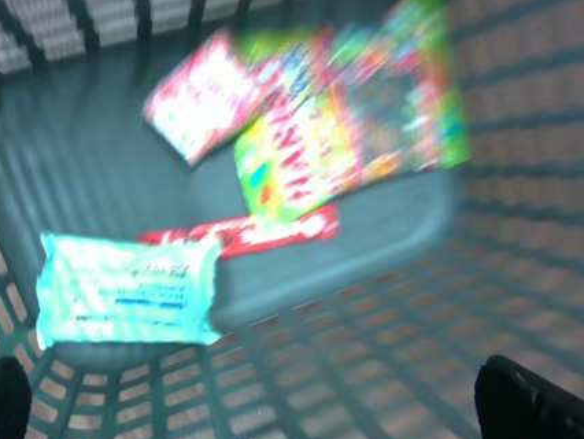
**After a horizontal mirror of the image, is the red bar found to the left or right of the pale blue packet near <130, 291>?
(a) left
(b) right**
(a)

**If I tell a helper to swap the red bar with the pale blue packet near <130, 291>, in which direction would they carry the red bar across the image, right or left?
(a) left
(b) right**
(a)

